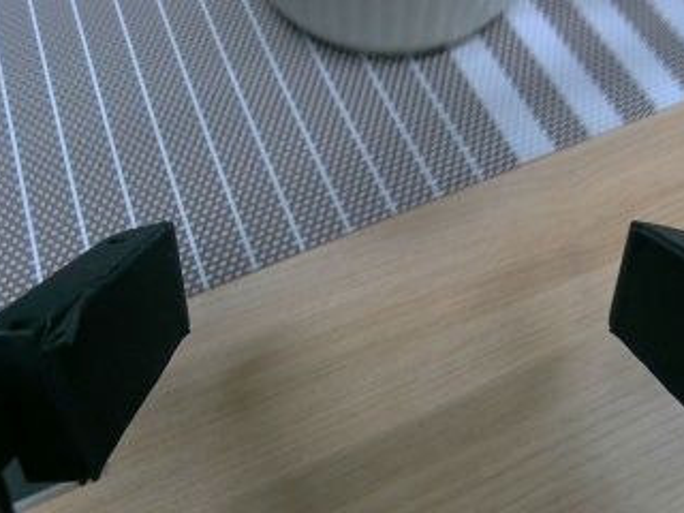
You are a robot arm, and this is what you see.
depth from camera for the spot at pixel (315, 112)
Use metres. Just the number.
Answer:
0.137
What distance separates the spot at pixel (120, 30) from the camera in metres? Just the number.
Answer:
0.154
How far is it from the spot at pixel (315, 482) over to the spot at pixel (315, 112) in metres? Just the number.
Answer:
0.099
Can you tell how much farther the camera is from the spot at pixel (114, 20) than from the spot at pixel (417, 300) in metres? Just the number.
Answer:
0.040
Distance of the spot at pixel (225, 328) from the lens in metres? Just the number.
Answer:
0.117
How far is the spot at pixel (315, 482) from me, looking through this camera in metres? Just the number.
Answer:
0.103
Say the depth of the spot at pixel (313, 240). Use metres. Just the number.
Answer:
0.123
